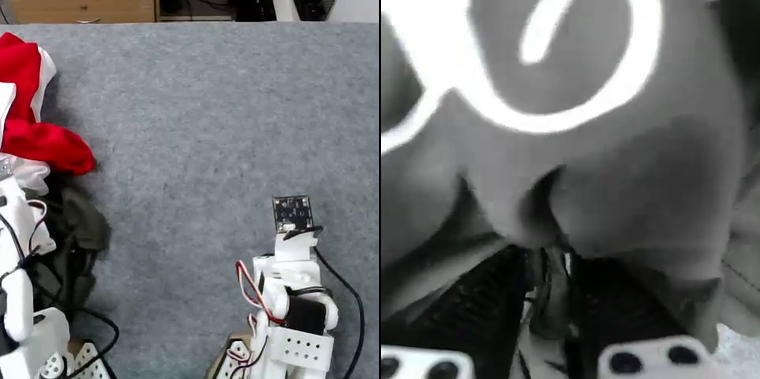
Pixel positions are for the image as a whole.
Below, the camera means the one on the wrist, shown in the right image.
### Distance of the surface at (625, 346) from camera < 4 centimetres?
nope

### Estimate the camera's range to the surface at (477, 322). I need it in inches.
3.4 inches

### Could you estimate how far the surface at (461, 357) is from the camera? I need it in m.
0.072 metres

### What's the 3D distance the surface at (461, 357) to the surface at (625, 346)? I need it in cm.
3.4 centimetres

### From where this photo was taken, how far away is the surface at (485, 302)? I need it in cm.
9.4 centimetres

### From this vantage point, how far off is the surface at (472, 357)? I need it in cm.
7.7 centimetres

